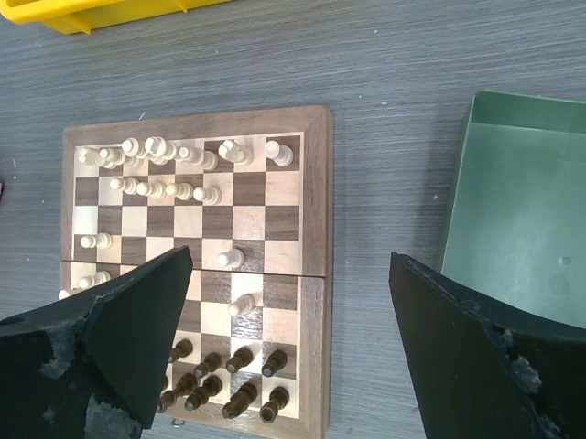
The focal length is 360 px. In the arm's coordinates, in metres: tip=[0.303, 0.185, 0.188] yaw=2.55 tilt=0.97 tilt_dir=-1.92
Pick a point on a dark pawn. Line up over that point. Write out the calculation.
Dark pawn: at (211, 388)
Where the gripper would land: (355, 250)
Offset right in the image ≈ -0.119 m
Offset up in the image ≈ -0.119 m
Image right, in the arm's axes = (cos(yaw), sin(yaw)) = (cos(2.55), sin(2.55)) = (-0.830, 0.558)
Image up, in the arm's axes = (-sin(yaw), cos(yaw)) = (-0.558, -0.830)
Move = offset right × image right + offset up × image up = -0.119 × (-0.830, 0.558) + (-0.119) × (-0.558, -0.830) = (0.165, 0.032) m
New position = tip + move = (0.303, 0.185) + (0.165, 0.032) = (0.468, 0.217) m
Distance to move = √(0.165² + 0.032²) = 0.168 m
Lined up to begin with (within 0.02 m)? 0.168 ≥ 0.02, so no
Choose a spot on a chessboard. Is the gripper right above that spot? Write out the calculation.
Chessboard: at (271, 215)
Where the gripper would land: (355, 250)
Offset right in the image ≈ -0.066 m
Offset up in the image ≈ 0.030 m
Image right, in the arm's axes = (cos(yaw), sin(yaw)) = (cos(2.55), sin(2.55)) = (-0.830, 0.558)
Image up, in the arm's axes = (-sin(yaw), cos(yaw)) = (-0.558, -0.830)
Move = offset right × image right + offset up × image up = -0.066 × (-0.830, 0.558) + 0.030 × (-0.558, -0.830) = (0.038, -0.062) m
New position = tip + move = (0.303, 0.185) + (0.038, -0.062) = (0.341, 0.123) m
Distance to move = √(0.038² + (-0.062)²) = 0.073 m
Lined up (within 0.02 m)? 0.073 ≥ 0.02, so no
